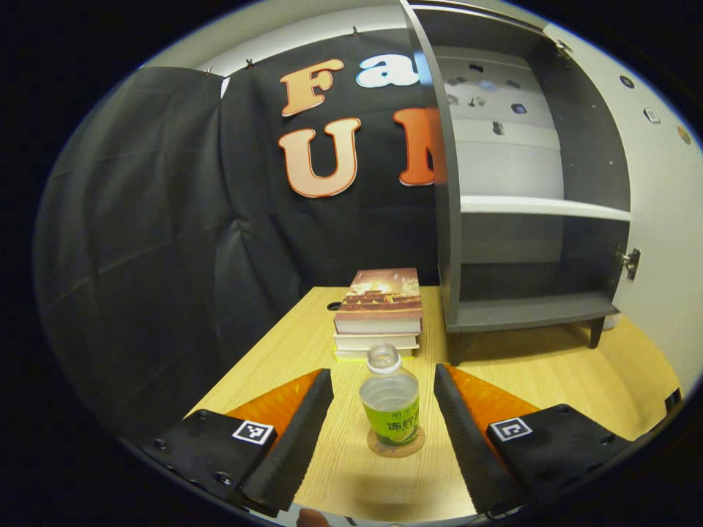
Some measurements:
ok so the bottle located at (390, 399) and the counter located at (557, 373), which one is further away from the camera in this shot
counter
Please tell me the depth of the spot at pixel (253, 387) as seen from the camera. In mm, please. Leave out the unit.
392
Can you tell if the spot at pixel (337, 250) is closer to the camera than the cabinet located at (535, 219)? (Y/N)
N
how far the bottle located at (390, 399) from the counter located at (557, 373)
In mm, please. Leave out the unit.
377
